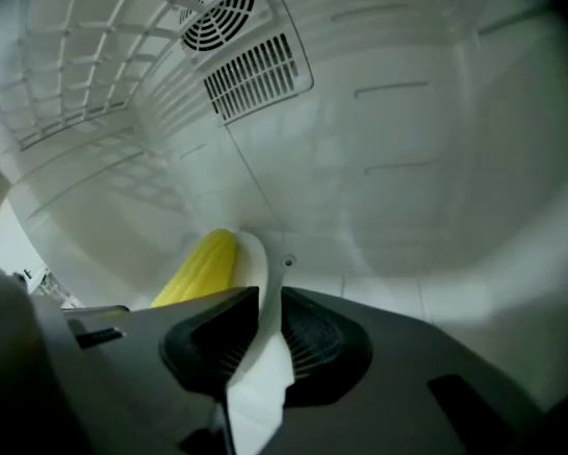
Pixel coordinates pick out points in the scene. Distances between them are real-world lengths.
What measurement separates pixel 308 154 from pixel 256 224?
0.351 feet

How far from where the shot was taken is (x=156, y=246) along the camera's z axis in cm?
18.6

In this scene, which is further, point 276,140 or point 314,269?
point 314,269

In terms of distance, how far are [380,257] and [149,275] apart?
280 millimetres

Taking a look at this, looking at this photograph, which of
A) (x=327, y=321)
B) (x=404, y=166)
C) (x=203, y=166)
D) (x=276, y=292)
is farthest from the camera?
(x=203, y=166)

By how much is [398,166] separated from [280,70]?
0.12 meters

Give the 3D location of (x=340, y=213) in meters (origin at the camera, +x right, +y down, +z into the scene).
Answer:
(0.054, -0.012, 0.146)

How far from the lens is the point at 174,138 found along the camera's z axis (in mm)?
154

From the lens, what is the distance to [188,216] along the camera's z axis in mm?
232

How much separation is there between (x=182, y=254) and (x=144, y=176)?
0.13 meters

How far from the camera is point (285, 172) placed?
0.14 metres

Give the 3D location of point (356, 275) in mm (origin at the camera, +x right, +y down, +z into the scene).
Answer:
(64, 43, 133)

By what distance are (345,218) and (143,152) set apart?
272 millimetres

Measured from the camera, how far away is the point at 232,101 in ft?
0.36

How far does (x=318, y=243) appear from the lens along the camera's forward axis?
0.17 meters

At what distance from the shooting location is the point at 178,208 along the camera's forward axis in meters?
0.22

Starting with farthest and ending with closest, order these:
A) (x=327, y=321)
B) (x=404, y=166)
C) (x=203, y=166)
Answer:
(x=203, y=166), (x=404, y=166), (x=327, y=321)

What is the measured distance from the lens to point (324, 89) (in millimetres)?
87

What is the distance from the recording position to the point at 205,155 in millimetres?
157

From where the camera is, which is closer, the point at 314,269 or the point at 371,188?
the point at 371,188

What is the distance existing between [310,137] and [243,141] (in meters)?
0.06

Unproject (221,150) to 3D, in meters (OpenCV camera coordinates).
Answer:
(-0.066, -0.081, 0.146)
